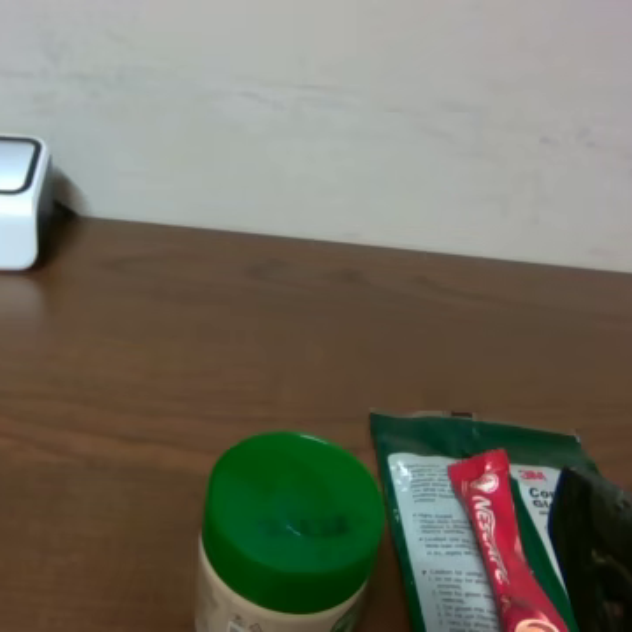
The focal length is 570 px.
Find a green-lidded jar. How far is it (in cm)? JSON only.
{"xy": [290, 534], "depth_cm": 19.4}
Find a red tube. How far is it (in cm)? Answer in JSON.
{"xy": [478, 474], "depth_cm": 30.4}
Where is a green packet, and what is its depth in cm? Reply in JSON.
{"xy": [423, 441], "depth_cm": 35.5}
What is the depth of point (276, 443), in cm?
22.7
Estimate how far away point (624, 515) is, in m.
0.074
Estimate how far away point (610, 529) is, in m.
0.074
